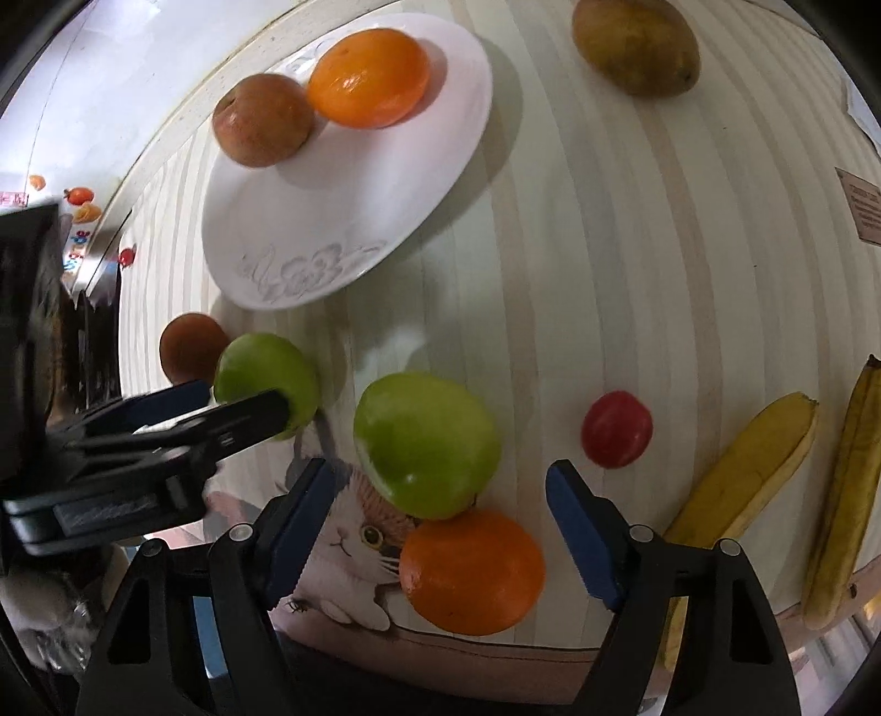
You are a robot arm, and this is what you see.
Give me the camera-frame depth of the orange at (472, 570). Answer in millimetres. About 118 mm
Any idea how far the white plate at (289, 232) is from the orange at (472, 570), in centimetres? About 20.3 cm
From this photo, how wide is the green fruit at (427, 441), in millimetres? About 58 mm
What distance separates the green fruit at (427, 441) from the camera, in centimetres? About 11.4 cm
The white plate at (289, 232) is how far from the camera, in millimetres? About 181 mm
